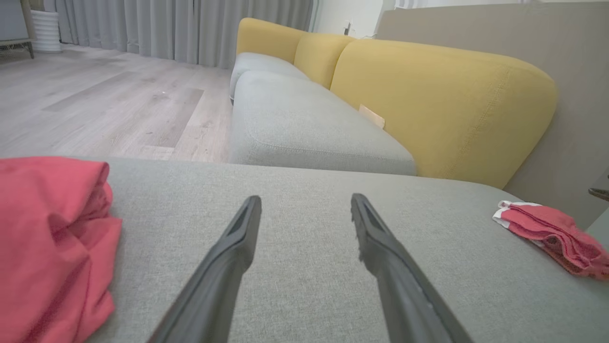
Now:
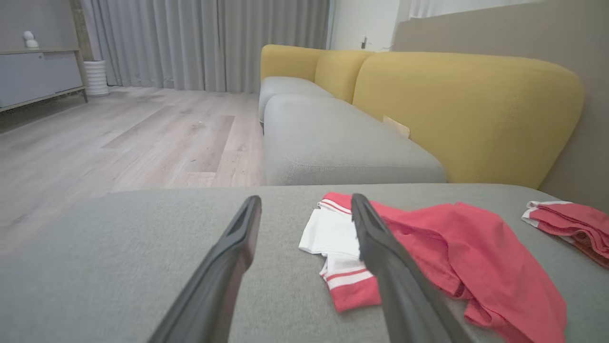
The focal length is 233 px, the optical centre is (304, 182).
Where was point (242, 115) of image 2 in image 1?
[213, 90]
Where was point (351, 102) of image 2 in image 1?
[328, 87]
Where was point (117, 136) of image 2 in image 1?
[63, 98]
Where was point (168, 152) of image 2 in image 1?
[121, 121]
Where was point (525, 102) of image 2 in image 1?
[502, 100]
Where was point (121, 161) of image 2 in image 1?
[62, 127]
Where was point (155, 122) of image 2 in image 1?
[110, 87]
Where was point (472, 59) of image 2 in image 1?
[454, 52]
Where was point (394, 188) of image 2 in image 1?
[364, 177]
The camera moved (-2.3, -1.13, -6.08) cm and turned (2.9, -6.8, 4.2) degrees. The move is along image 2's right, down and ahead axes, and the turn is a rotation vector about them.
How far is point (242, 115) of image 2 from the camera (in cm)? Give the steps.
In image 1: (213, 90)
Lens distortion: small
Without the rotation = (213, 90) rotated by (-2.9, 6.8, -4.2) degrees = (239, 112)
Parallax in x = 239 − 242 = -3 px, too small to triangulate
Depth ≈ 235.9 cm
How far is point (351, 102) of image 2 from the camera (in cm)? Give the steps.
In image 1: (328, 87)
Lens distortion: small
Without the rotation = (328, 87) rotated by (-2.9, 6.8, -4.2) degrees = (349, 96)
Parallax in y = 96 − 102 = -6 px, too small to triangulate
Depth ≈ 169.8 cm
